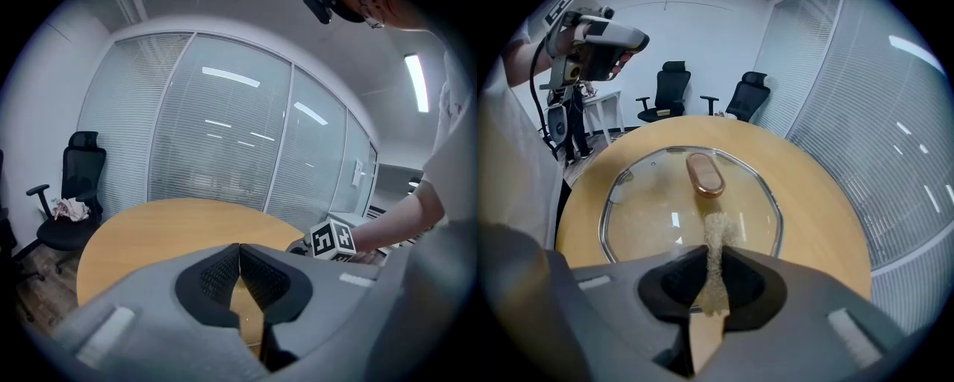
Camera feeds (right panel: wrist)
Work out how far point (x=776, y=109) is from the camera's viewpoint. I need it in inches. 36 inches
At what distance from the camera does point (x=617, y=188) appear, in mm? 165 millimetres
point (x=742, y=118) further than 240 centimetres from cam no
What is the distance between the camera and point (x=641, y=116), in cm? 113 centimetres
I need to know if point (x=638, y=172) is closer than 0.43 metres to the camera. yes
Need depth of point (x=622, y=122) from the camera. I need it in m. 1.48 metres
